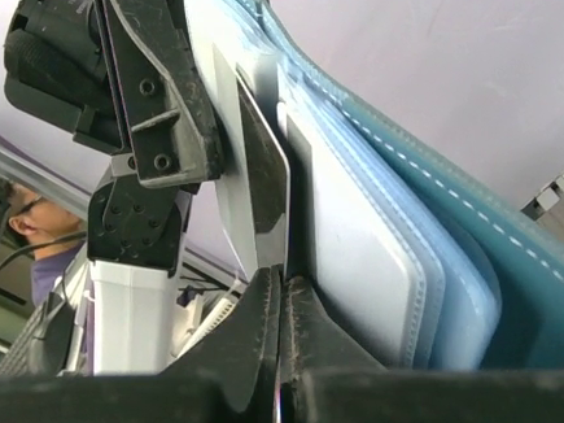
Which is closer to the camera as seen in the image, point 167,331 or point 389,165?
point 389,165

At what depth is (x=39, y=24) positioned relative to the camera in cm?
28.6

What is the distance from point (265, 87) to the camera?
4.96 inches

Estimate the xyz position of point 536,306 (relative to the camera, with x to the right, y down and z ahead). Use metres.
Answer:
(0.040, 0.015, 0.087)

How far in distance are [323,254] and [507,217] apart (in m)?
0.043

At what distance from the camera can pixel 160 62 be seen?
0.595 feet

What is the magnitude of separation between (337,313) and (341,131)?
0.126 feet

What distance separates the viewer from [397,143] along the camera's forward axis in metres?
0.103

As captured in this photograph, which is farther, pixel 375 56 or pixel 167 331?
pixel 375 56

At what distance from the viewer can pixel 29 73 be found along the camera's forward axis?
30.3 cm

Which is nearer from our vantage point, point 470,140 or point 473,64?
point 473,64

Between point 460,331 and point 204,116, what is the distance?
100mm

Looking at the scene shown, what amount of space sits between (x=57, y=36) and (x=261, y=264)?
0.675ft

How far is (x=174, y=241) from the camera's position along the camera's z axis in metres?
0.356

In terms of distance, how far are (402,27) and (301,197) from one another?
21.57 inches

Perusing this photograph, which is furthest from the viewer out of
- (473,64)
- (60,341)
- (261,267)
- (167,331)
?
(473,64)

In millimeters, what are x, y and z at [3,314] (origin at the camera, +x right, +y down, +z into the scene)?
(-2012, 745, 4053)

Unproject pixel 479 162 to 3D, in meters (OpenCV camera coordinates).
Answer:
(0.250, -0.062, 0.708)

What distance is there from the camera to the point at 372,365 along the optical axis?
84 mm

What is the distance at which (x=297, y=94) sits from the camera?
4.61 inches

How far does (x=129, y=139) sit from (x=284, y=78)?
13.5cm

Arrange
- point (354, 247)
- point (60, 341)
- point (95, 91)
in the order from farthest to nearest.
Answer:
point (60, 341)
point (95, 91)
point (354, 247)

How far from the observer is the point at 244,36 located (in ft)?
0.426
